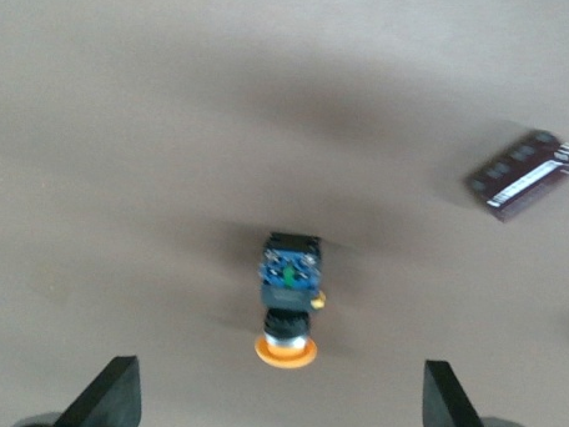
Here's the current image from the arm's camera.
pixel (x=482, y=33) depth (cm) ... 25.8
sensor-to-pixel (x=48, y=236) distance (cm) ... 33.9
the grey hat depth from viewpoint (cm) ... Not in this picture.
